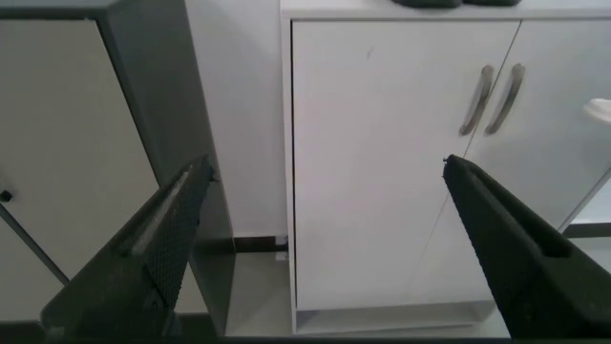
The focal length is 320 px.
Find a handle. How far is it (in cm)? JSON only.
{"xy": [518, 70], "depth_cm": 32.3}
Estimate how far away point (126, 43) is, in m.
0.297
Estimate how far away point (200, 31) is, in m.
0.504
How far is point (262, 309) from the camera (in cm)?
75.5
